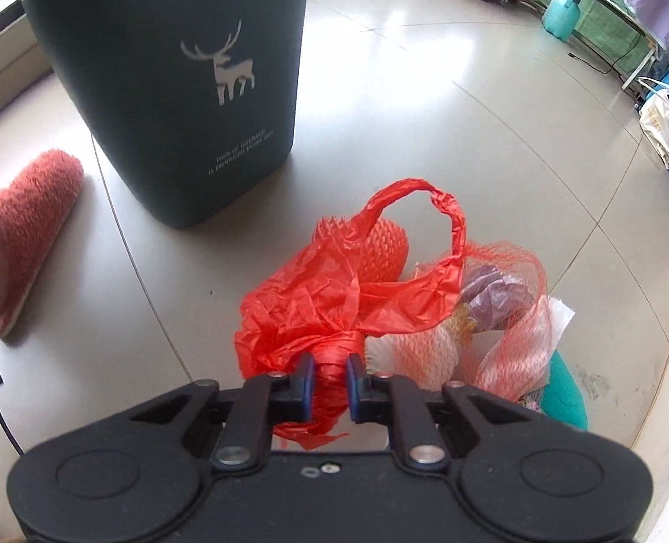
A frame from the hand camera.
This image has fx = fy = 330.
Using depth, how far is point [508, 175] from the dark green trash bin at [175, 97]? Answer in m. That's roughly 0.459 meters.
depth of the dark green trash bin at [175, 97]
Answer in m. The depth is 0.177 meters.
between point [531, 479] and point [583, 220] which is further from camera Looks like point [583, 220].
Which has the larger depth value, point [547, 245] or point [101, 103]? That's point [547, 245].
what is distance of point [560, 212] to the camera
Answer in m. Approximately 0.432 meters.
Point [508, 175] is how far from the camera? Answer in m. Around 0.446 meters.
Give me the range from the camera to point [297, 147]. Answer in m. Close to 0.419 meters.
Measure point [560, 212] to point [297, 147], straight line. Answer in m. About 0.413 meters, straight-line.
